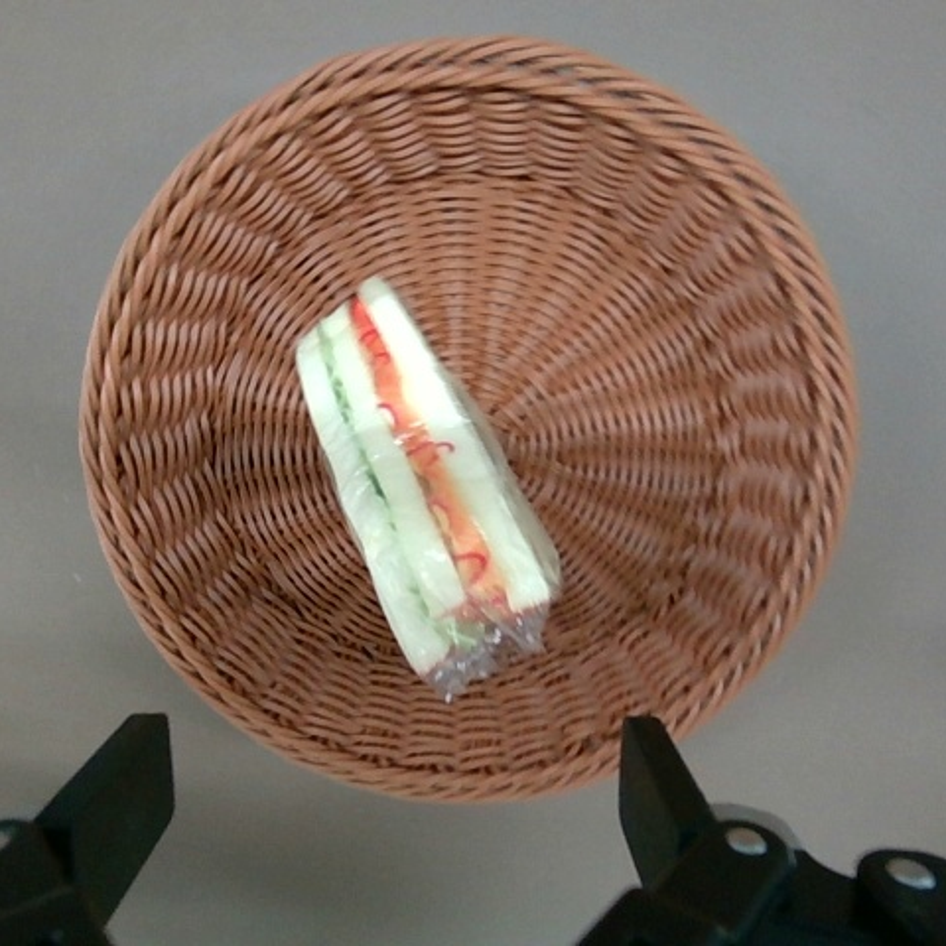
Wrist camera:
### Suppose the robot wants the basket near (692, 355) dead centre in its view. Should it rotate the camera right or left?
right

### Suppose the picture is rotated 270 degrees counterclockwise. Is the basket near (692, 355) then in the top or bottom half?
bottom

